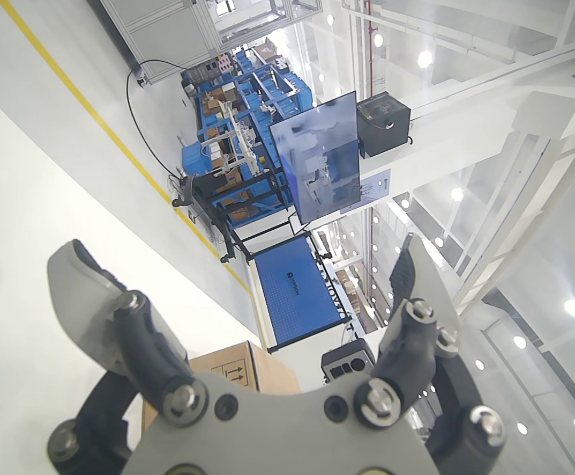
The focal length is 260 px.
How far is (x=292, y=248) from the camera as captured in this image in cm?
421.5

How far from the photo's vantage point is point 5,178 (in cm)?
23.5

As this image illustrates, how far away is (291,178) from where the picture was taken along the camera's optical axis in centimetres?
267.7

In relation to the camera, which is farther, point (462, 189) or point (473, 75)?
point (462, 189)

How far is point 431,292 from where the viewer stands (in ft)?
0.306

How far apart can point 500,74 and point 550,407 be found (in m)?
5.516

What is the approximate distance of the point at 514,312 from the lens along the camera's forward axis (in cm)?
480.7

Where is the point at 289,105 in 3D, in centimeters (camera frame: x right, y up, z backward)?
(2.6, 204.9, -388.6)

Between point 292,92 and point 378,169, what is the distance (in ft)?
6.356

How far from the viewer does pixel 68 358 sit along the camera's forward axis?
0.244 m

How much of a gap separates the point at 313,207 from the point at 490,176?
3.213 m

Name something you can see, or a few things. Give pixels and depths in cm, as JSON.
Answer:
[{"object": "box", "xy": [255, 368], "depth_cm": 33.8}]

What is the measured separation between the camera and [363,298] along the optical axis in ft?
19.843

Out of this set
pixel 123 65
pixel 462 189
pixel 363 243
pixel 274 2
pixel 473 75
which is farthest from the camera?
pixel 363 243

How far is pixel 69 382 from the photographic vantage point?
235mm

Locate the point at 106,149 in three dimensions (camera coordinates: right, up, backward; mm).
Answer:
(-1162, 562, -1566)

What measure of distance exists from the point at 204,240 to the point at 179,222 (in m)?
0.456

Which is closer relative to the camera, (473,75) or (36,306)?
(36,306)
